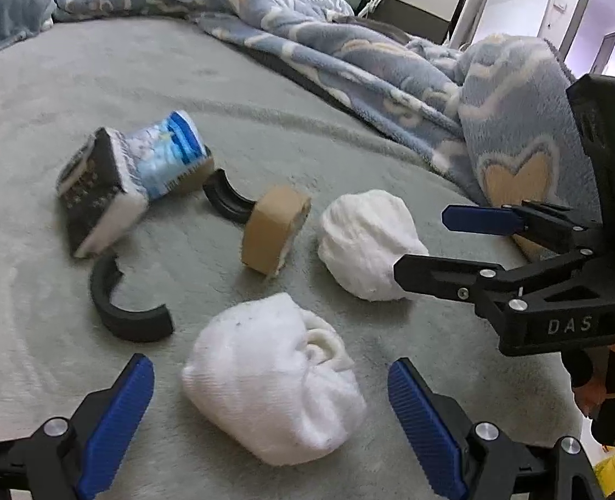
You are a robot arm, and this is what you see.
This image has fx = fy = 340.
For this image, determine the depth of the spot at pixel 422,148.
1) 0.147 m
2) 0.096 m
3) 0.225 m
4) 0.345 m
4
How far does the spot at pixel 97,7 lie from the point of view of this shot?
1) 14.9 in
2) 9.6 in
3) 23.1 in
3
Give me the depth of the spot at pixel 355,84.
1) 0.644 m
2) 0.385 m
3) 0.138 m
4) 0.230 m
2
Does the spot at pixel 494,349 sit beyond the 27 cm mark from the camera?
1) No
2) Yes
1
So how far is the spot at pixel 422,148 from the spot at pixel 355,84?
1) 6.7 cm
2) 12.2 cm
2
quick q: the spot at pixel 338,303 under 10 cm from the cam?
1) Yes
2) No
2
